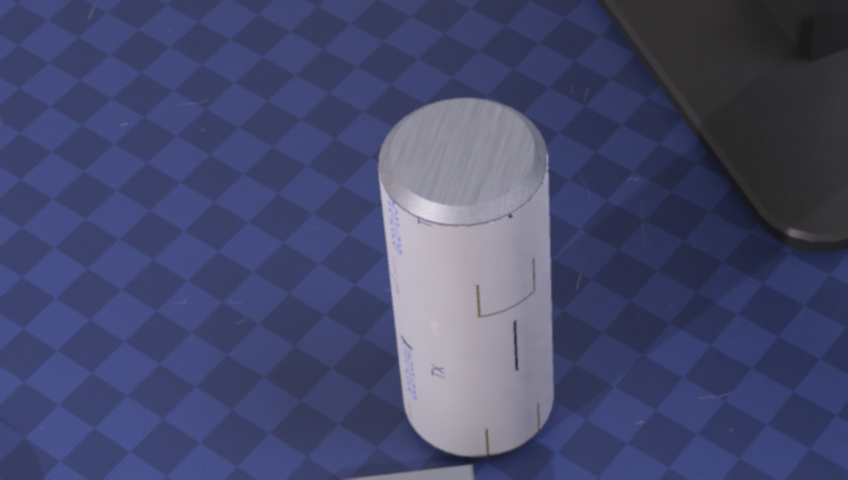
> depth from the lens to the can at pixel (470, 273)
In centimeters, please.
about 72.9 centimeters
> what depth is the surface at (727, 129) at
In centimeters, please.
about 89.1 centimeters
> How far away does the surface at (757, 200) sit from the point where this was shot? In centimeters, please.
about 86.8 centimeters
